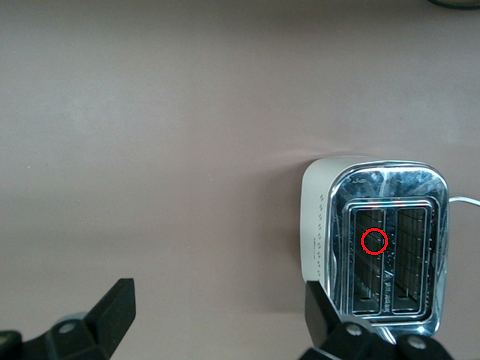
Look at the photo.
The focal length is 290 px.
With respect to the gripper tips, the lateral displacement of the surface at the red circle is 18 cm to the right.
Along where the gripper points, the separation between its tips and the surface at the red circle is 21 cm.
